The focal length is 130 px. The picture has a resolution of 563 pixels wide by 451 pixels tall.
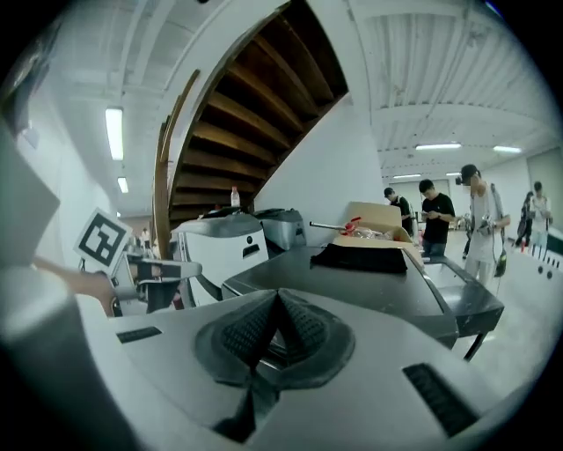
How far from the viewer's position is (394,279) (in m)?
0.279

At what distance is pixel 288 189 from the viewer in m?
1.768

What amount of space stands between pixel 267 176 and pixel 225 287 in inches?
67.70

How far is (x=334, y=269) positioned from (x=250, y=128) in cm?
136.4

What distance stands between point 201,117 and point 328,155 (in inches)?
53.92

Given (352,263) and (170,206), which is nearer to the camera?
(352,263)

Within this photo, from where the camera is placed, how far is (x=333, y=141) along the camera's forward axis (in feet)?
4.503

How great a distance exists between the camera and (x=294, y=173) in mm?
1681

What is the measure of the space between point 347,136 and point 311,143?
434mm

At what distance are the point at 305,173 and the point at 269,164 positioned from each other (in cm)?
50.1

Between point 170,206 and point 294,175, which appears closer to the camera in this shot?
point 170,206

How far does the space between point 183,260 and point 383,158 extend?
460.9 centimetres

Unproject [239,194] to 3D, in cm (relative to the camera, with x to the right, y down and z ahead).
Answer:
(-64.3, -46.2, 199.3)

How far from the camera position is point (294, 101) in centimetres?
109.1

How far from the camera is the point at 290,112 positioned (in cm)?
118.6

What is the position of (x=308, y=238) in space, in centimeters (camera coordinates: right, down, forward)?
(35.9, 18.9, 171.8)

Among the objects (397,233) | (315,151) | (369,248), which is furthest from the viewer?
(315,151)

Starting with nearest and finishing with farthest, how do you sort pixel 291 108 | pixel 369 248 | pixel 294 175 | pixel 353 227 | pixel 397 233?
pixel 369 248 → pixel 353 227 → pixel 397 233 → pixel 291 108 → pixel 294 175

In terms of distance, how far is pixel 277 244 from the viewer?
4.265ft

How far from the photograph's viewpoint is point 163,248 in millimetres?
1178

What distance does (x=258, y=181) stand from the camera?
1.922 meters

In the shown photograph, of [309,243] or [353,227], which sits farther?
[309,243]

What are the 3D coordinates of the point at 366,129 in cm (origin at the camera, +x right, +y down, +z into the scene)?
(101.8, -113.1, 122.4)
